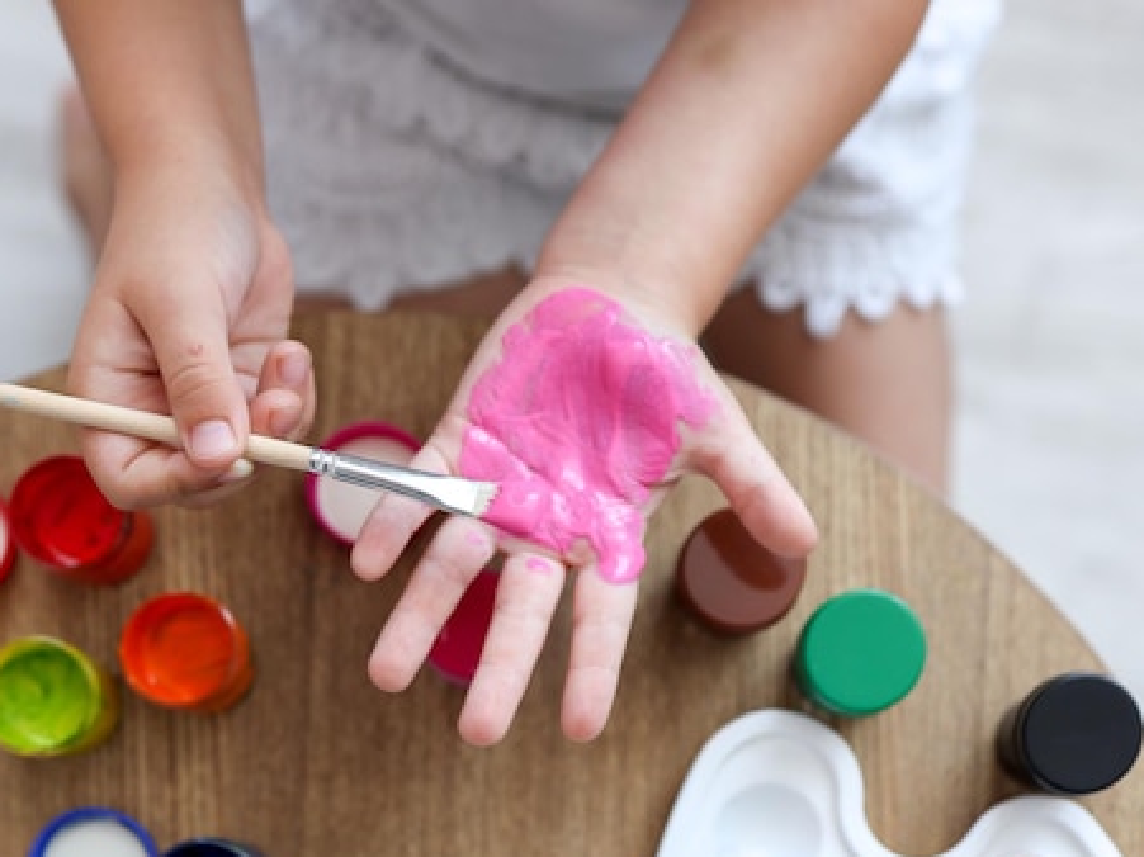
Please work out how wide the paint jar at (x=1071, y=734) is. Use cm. Roughly 4cm.
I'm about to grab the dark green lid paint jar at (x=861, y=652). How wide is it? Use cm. Roughly 4cm.
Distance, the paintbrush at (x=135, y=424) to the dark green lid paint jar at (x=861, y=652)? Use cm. Roughly 21cm.
